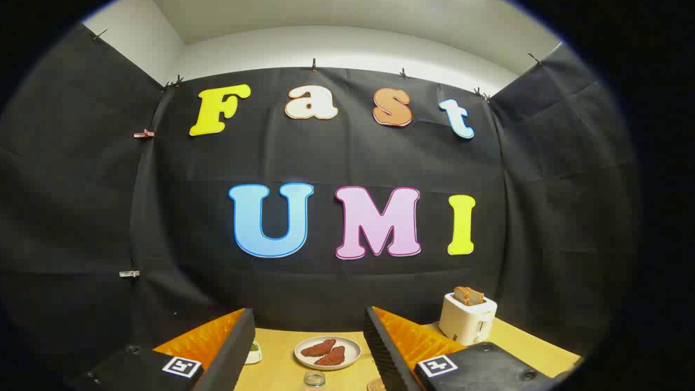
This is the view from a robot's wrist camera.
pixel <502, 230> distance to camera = 40.6 inches
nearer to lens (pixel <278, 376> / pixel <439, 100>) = pixel <278, 376>
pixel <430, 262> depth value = 34.4 inches
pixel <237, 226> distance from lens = 29.6 inches
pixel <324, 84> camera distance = 40.6 inches
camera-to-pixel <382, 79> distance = 44.2 inches
